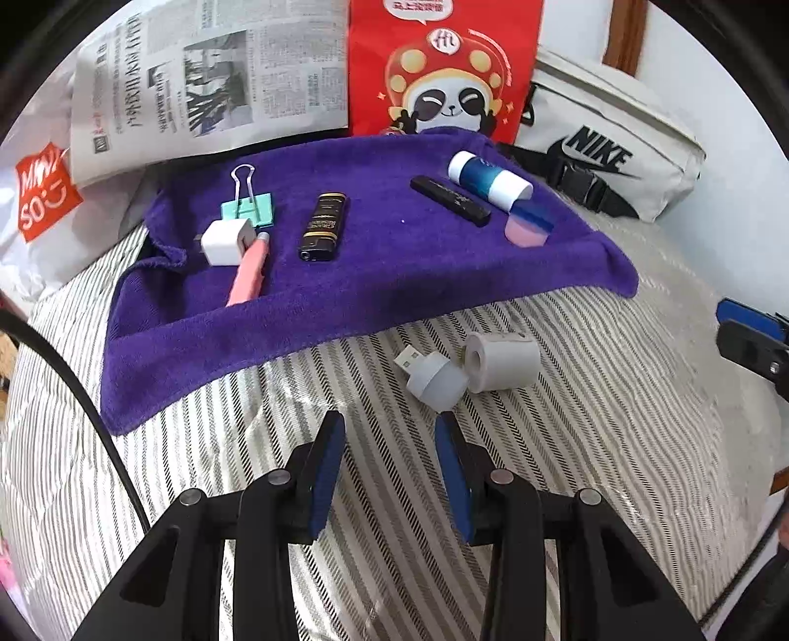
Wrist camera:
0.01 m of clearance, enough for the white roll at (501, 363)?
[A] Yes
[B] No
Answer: [B]
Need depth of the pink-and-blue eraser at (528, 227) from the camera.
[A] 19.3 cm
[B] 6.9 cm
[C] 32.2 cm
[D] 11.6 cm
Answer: [A]
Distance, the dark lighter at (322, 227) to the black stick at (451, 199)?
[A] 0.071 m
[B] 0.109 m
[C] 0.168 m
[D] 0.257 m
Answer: [B]
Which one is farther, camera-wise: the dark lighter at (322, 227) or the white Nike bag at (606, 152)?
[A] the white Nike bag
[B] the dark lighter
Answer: [A]
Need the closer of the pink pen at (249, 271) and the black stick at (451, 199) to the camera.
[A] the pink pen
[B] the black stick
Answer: [A]
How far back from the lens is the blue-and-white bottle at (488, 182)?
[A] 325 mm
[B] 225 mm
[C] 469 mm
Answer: [B]
